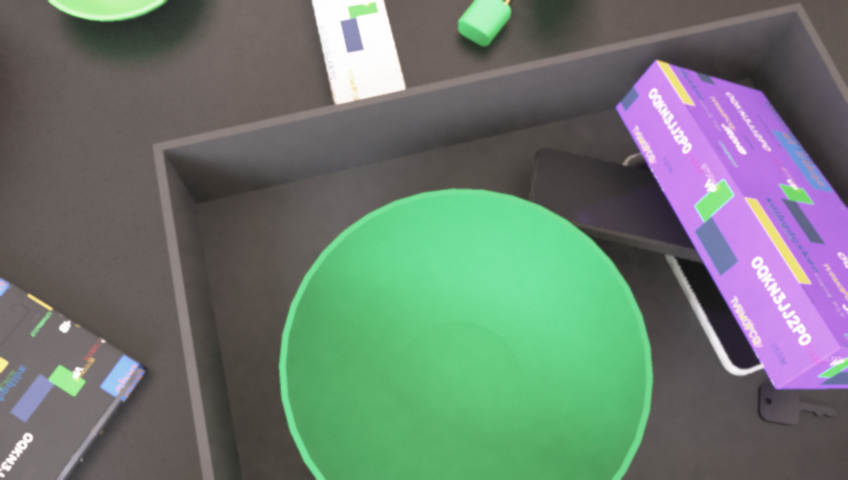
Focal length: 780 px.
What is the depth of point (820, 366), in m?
0.35
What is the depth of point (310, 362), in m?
0.42
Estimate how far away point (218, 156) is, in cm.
45.8
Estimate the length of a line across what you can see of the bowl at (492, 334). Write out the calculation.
Physical span: about 18.7 cm
Opposite edges: (283, 334), (646, 334)
Apparent span = 646 - 283 = 363 px
